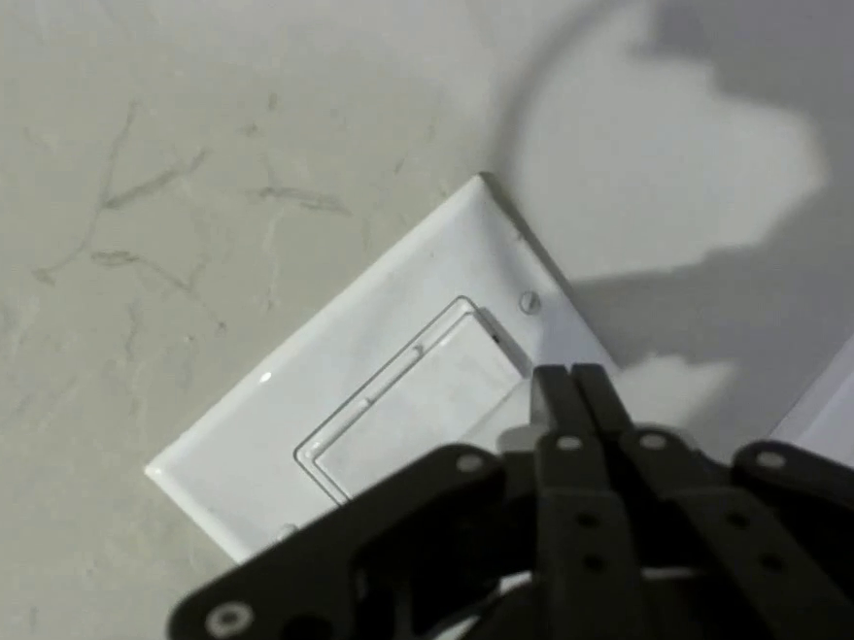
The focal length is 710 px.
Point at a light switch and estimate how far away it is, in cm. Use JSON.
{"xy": [324, 369], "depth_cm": 20.4}
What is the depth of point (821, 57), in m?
0.272
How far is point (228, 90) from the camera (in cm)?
18.5
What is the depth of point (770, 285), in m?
0.273
